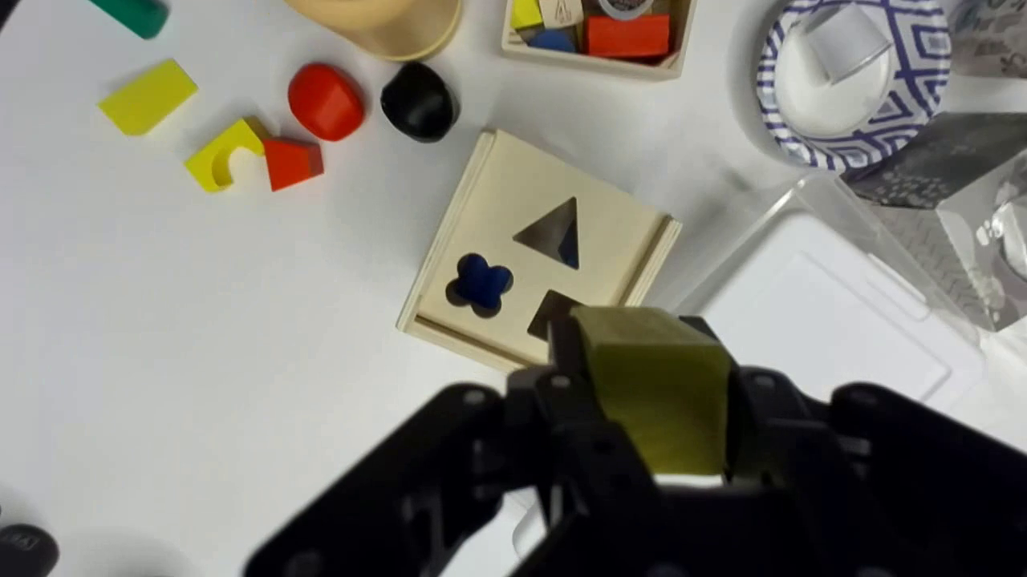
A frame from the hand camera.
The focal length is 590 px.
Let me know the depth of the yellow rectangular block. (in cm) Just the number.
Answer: 13.3
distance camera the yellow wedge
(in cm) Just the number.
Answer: 45.5
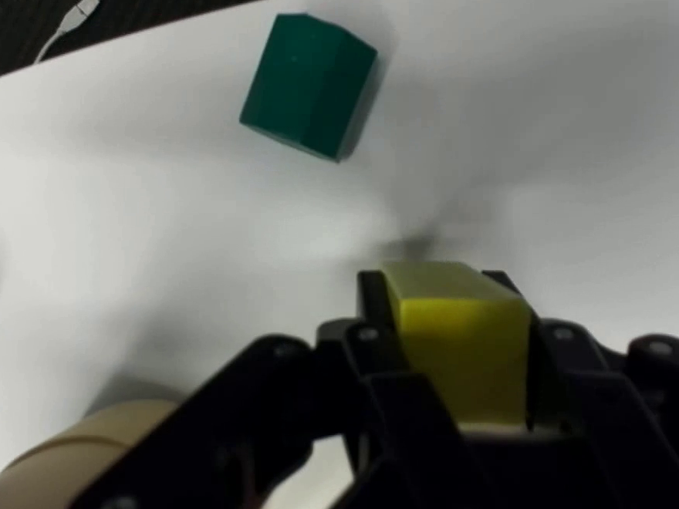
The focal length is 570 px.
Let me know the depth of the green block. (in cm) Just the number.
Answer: 19.0
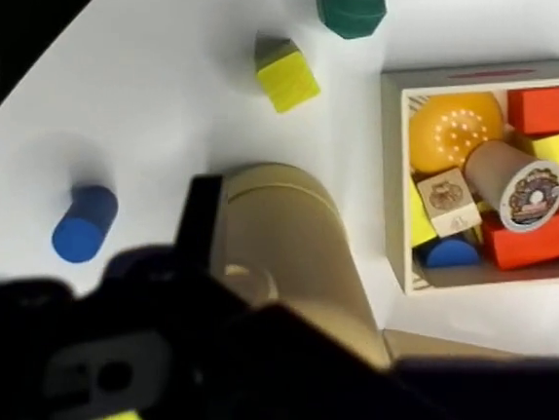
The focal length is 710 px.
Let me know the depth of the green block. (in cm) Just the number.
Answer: 42.1
